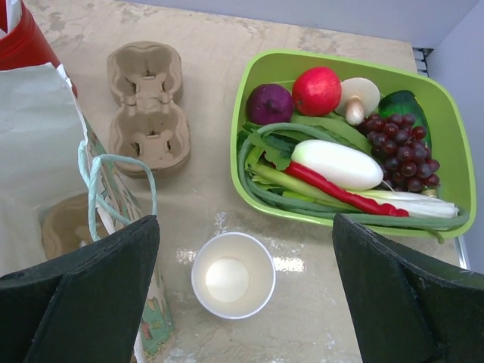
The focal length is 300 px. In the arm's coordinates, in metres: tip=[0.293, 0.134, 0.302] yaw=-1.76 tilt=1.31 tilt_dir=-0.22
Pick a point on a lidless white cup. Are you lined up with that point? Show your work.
Lidless white cup: pixel (232, 270)
Where the gripper would land if it went straight down: (226, 285)
Gap right in the image ≈ 0.008 m
Gap up in the image ≈ 0.020 m
Image right, in the arm's axes = (cos(yaw), sin(yaw)) = (cos(-1.76), sin(-1.76)) = (-0.188, -0.982)
Image up, in the arm's axes = (-sin(yaw), cos(yaw)) = (0.982, -0.188)
Move = gap right × image right + gap up × image up = 0.008 × (-0.188, -0.982) + 0.020 × (0.982, -0.188) = (0.018, -0.012) m
Goal = tip + move = (0.293, 0.134) + (0.018, -0.012) = (0.311, 0.122) m
Length of the move = √(0.018² + (-0.012)²) = 0.022 m
Lined up (within 0.02 m)? 0.022 ≥ 0.02, so no
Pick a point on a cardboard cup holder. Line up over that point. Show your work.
Cardboard cup holder: pixel (150, 132)
Where the gripper would land if it went straight down: (226, 285)
Gap right in the image ≈ -0.121 m
Gap up in the image ≈ 0.211 m
Image right, in the arm's axes = (cos(yaw), sin(yaw)) = (cos(-1.76), sin(-1.76)) = (-0.188, -0.982)
Image up, in the arm's axes = (-sin(yaw), cos(yaw)) = (0.982, -0.188)
Move = gap right × image right + gap up × image up = -0.121 × (-0.188, -0.982) + 0.211 × (0.982, -0.188) = (0.230, 0.079) m
Goal = tip + move = (0.293, 0.134) + (0.230, 0.079) = (0.523, 0.213) m
Length of the move = √(0.230² + 0.079²) = 0.243 m
Lined up before moving (within 0.02 m)? 0.243 ≥ 0.02, so no
